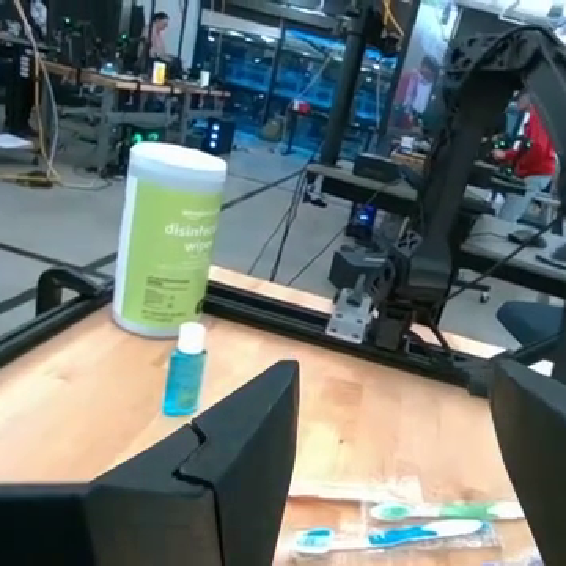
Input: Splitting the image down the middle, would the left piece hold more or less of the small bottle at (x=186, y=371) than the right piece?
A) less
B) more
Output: B)
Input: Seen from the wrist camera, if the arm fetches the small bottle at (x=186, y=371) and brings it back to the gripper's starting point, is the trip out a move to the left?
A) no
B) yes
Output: B)
